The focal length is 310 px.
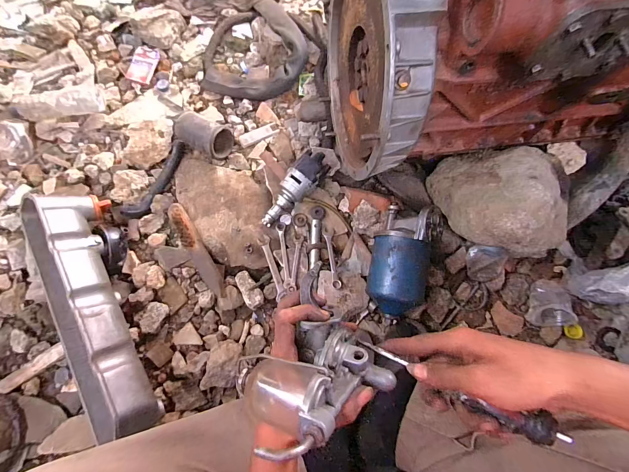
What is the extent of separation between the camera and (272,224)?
70.7cm

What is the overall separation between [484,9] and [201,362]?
2.270ft

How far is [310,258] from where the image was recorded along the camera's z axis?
0.674m

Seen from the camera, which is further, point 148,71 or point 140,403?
point 148,71

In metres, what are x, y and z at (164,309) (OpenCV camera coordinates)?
(-0.304, 0.149, 0.641)

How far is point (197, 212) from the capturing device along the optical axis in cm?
70.8

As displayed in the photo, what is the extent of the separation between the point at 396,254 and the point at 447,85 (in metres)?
0.279

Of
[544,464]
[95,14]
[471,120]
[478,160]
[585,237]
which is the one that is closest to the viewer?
[544,464]

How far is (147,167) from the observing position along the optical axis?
741 millimetres

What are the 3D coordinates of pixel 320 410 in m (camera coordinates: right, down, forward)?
(0.004, 0.131, 0.237)

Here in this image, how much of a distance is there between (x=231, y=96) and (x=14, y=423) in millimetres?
795

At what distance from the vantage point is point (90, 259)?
58.0cm

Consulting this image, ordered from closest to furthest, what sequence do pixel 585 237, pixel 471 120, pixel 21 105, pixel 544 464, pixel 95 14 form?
pixel 544 464, pixel 471 120, pixel 585 237, pixel 21 105, pixel 95 14

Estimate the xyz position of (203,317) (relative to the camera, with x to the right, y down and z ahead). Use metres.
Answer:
(-0.229, 0.168, 0.650)

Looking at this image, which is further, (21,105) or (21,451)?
(21,105)

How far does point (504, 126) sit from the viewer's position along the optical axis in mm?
549

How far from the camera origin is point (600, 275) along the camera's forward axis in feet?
1.978

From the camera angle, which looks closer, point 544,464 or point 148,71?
point 544,464

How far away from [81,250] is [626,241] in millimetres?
1006

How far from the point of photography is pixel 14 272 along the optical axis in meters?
0.664

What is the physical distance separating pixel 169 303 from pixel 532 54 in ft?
2.372

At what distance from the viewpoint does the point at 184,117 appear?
724mm

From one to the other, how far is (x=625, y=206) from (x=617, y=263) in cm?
11.6
